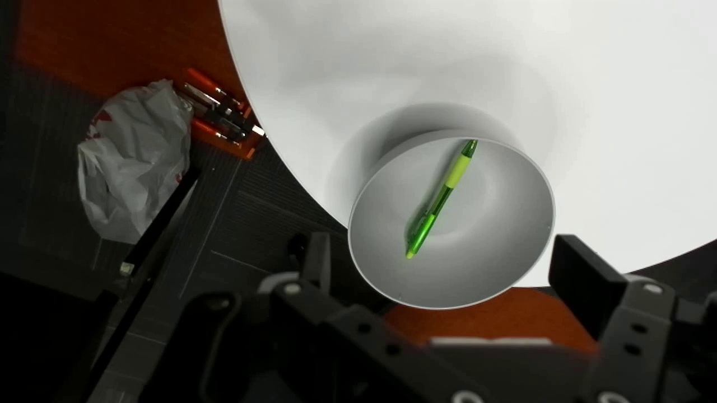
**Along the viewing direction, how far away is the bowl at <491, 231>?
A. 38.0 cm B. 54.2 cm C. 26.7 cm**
A. 38.0 cm

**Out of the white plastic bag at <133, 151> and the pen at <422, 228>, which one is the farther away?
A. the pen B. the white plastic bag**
B. the white plastic bag

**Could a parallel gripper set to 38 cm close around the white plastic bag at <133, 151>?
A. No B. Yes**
B. Yes

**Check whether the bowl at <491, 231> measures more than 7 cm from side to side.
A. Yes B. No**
A. Yes

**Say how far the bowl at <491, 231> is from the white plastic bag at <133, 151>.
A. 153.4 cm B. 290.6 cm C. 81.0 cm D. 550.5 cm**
C. 81.0 cm

